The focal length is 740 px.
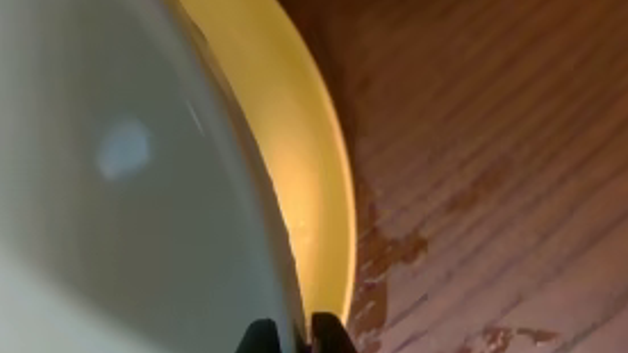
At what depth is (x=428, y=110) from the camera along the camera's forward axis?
18.6cm

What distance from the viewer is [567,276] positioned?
19.3 centimetres

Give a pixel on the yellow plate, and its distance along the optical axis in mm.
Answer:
[271,99], 181 mm

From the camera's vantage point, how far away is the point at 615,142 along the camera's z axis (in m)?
0.19

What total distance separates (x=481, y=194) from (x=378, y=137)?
0.03 m

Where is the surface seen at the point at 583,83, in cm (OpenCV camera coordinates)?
(6.6, -2.3, 18.4)

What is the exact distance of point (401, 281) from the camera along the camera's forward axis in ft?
0.64

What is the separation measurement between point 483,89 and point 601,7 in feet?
0.11

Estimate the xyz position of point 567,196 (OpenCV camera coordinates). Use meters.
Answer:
(0.063, 0.005, 0.189)

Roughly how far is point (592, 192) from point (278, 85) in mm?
83

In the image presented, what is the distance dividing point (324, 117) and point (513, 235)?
0.06 metres

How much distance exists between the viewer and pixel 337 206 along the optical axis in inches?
7.25

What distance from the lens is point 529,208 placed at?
0.19 metres

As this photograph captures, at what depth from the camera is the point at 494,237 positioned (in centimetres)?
19.2

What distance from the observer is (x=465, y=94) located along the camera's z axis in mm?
185
